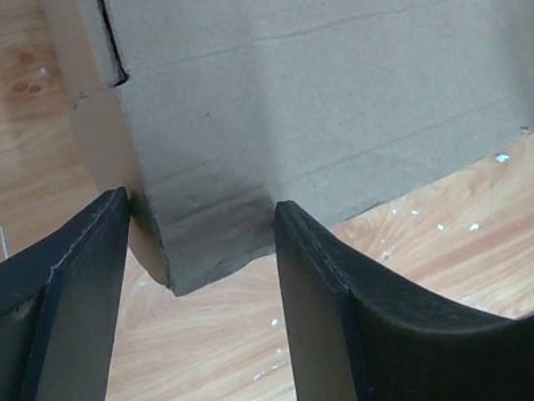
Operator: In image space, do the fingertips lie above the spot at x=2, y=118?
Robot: no
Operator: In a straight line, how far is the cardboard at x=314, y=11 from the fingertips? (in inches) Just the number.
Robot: 2.8
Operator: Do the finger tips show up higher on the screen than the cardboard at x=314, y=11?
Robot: no
